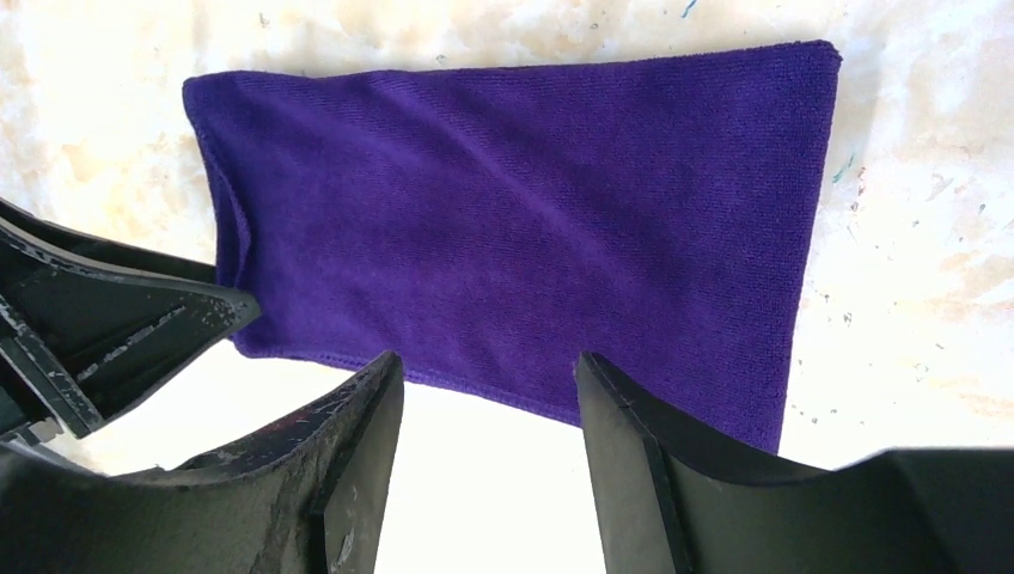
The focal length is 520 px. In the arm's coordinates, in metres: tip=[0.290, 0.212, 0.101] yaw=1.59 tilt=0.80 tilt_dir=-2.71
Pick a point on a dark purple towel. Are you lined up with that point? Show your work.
Dark purple towel: pixel (487, 220)
Going straight down, the gripper lands at: (565, 313)
Gap right in the picture ≈ -0.034 m
Gap up in the picture ≈ 0.039 m
Picture right, in the arm's axes = (cos(yaw), sin(yaw)) = (cos(1.59), sin(1.59)) = (-0.019, 1.000)
Picture up, in the arm's axes = (-sin(yaw), cos(yaw)) = (-1.000, -0.019)
Move = gap right × picture right + gap up × picture up = -0.034 × (-0.019, 1.000) + 0.039 × (-1.000, -0.019) = (-0.038, -0.035) m
Goal = tip + move = (0.290, 0.212) + (-0.038, -0.035) = (0.252, 0.177) m
Length of the move = √((-0.038)² + (-0.035)²) = 0.052 m
Lined up (within 0.02 m)? 0.052 ≥ 0.02, so no
